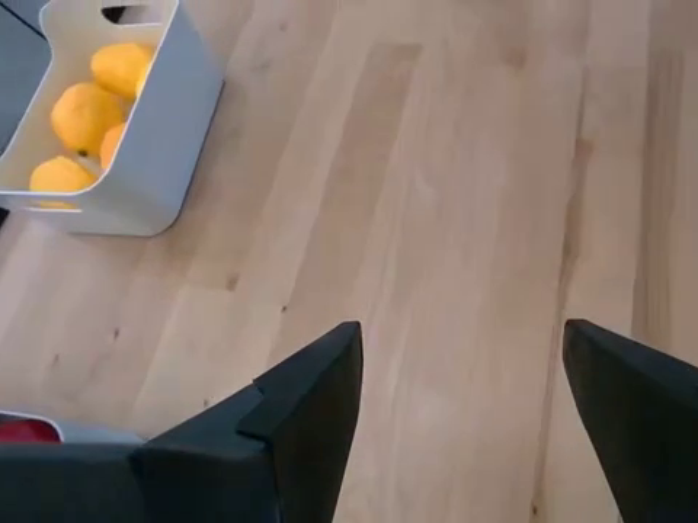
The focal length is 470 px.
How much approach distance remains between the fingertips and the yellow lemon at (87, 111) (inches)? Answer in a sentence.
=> The along-axis distance from the fingertips to the yellow lemon at (87, 111) works out to 12.7 inches.
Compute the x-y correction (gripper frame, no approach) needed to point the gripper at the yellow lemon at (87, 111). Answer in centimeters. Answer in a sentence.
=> The sideways and vertical offset from the gripper's axis to the yellow lemon at (87, 111) is 29.2 centimeters to the left and 4.4 centimeters up.
